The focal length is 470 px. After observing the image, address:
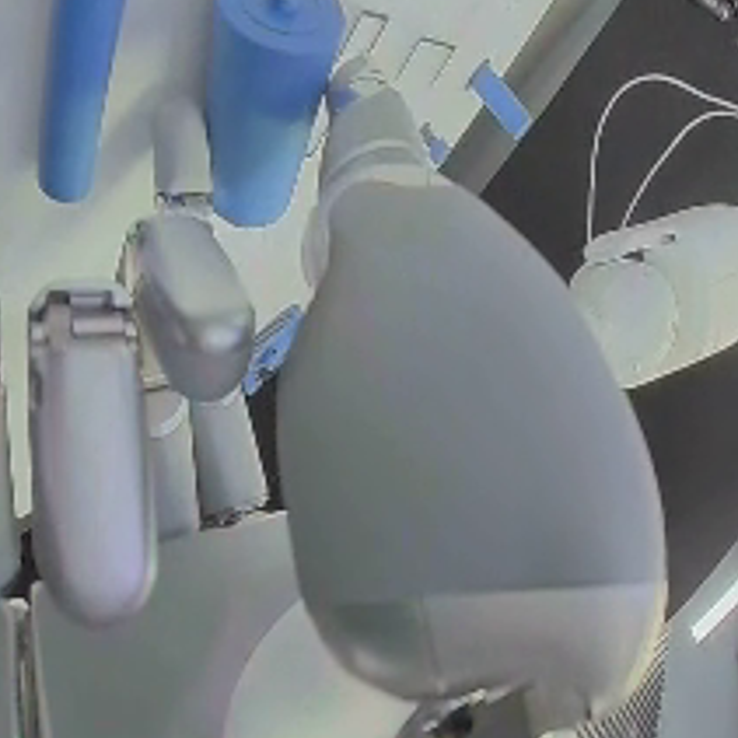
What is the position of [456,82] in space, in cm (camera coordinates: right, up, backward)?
(5.8, 13.8, -26.7)

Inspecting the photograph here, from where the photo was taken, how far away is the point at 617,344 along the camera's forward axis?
0.386 m

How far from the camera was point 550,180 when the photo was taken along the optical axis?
76.5 centimetres

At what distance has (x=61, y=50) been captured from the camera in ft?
0.215

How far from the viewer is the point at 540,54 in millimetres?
408

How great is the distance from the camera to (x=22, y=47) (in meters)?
0.068

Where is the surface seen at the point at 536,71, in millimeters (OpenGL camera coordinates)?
(188, 240, -447)

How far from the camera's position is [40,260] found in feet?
0.392

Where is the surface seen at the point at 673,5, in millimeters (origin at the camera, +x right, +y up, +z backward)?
(505, 414, -576)

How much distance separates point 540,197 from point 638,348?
46.7 cm

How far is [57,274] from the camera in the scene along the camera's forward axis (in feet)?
0.430

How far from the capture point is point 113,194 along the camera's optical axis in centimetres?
12.5

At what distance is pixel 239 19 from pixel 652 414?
1.073 m

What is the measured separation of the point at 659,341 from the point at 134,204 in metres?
0.413

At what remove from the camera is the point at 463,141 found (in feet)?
1.349
